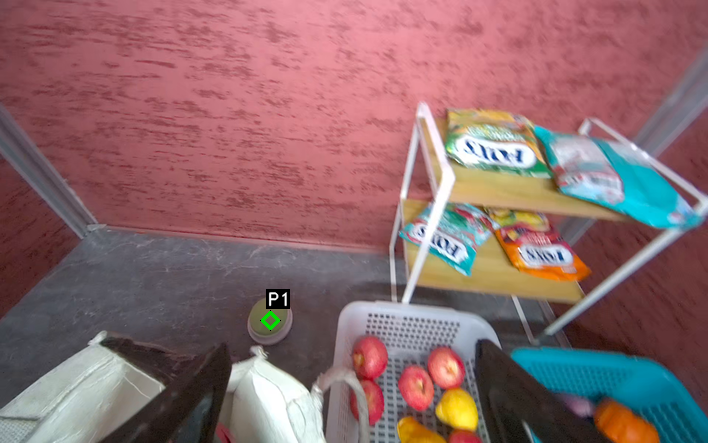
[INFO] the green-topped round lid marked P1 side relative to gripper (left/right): left
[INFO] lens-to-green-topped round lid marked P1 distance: 0.477 metres
